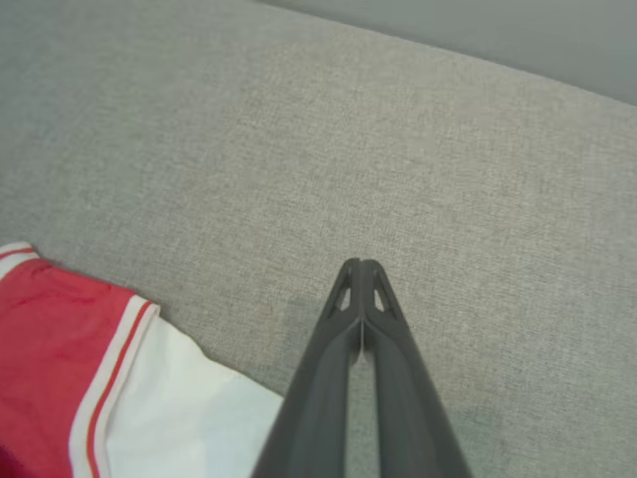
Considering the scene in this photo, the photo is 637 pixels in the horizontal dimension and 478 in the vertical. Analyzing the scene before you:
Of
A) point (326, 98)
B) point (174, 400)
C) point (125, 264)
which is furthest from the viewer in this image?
point (326, 98)

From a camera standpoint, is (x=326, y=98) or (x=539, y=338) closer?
(x=539, y=338)

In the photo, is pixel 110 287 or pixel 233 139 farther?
pixel 233 139

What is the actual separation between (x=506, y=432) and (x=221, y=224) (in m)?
0.18

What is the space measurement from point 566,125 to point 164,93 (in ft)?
0.86

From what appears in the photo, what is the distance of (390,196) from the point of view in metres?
0.19

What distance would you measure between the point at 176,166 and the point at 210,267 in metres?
0.06

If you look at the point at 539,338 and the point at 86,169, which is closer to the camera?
the point at 539,338

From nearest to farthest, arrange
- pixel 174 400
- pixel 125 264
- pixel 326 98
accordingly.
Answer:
pixel 174 400 → pixel 125 264 → pixel 326 98

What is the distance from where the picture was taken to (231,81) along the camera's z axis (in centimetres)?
21.3

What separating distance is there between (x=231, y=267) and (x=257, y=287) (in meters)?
0.02

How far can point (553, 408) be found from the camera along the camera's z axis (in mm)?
158

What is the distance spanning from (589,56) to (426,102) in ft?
0.92

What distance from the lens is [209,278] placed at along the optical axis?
0.587 ft

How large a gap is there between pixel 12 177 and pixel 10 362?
105 millimetres

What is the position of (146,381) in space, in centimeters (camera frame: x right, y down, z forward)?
(-8.2, 6.8, 16.3)

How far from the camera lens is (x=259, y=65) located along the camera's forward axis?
21.7cm

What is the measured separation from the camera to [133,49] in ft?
0.73

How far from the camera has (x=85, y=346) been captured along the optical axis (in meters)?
0.16

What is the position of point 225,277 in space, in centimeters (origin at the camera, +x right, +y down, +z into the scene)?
(-4.9, 2.1, 17.8)

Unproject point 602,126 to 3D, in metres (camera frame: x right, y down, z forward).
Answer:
(0.193, -0.077, 0.201)

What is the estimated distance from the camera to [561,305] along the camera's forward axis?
16.9 centimetres

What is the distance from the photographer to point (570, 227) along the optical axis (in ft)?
0.59
